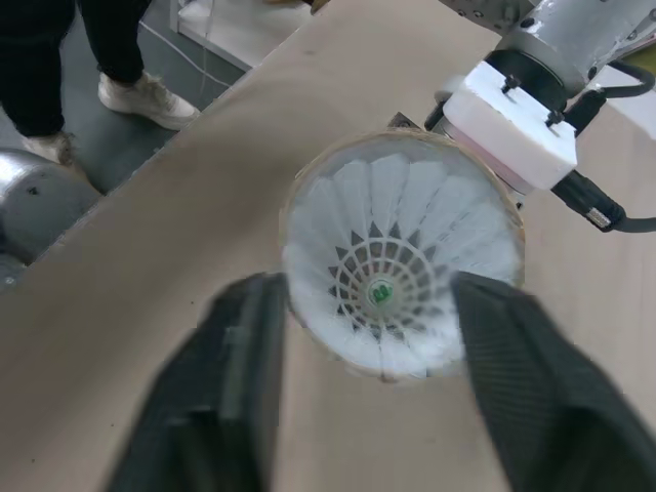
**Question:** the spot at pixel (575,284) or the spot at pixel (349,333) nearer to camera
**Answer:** spot at pixel (349,333)

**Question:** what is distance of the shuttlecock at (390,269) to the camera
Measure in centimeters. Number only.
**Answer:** 12.6

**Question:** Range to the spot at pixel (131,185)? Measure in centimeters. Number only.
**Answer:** 22.8

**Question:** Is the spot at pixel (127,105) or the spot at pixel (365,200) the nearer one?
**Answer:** spot at pixel (365,200)

